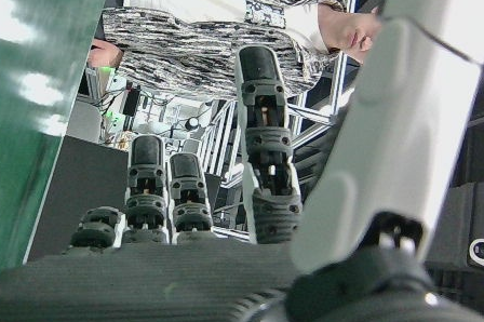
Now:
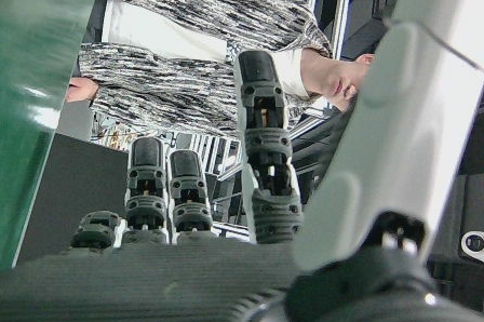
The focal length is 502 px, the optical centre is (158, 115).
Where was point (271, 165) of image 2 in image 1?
moved
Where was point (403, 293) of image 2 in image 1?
on the gripper
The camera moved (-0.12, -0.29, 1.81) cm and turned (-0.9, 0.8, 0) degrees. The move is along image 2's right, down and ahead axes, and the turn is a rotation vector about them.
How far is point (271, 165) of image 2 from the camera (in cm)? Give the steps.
Same point in image 1: it moved, so can't triangulate
Depth by eye ≈ 19.8 cm
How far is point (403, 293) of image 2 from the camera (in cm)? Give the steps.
Same point in image 1: it moves with the camera, so can't triangulate
Depth by eye ≈ 7.4 cm
